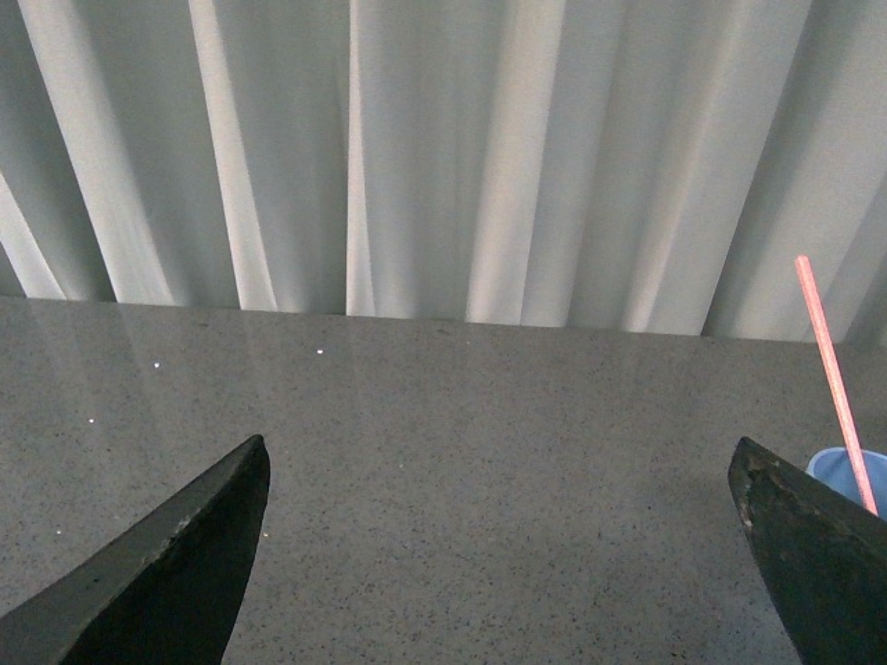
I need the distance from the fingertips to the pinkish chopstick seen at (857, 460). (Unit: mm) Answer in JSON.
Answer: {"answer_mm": 343}
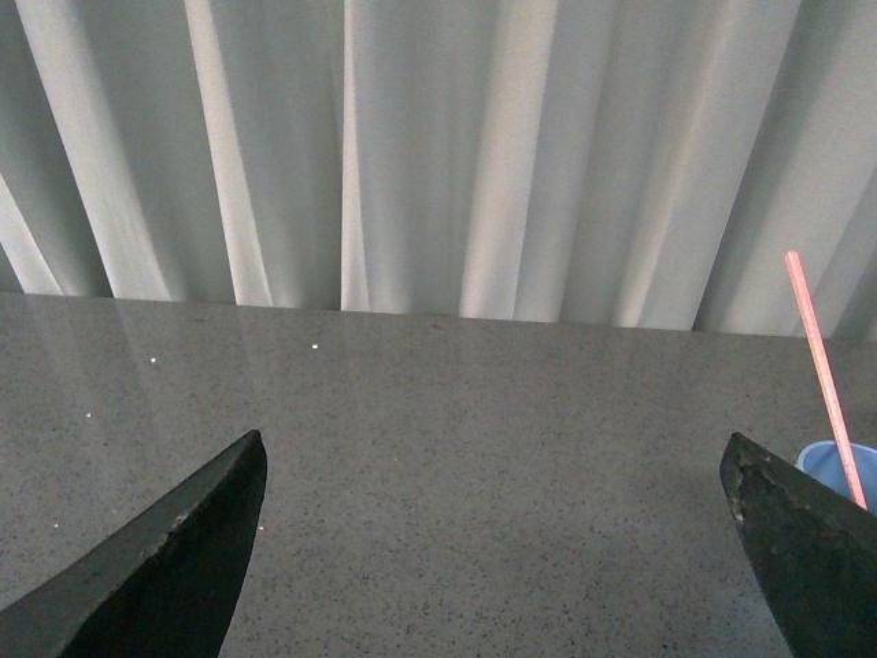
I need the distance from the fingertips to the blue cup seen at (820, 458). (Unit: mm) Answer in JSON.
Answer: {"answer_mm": 354}
